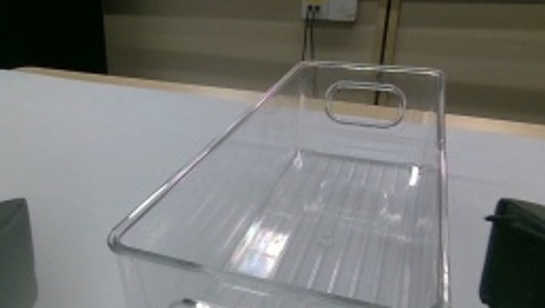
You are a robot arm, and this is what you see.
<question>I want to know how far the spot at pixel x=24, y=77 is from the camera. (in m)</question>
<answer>0.581 m</answer>
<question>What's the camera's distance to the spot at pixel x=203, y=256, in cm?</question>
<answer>21.5 cm</answer>
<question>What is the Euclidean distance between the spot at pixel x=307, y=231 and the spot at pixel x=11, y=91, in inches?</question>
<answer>17.1 in</answer>
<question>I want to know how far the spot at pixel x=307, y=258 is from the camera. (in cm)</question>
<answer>25.1 cm</answer>
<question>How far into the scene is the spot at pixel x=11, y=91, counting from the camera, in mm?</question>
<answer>523 mm</answer>
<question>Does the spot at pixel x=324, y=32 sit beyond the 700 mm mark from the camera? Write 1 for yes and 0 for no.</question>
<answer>1</answer>
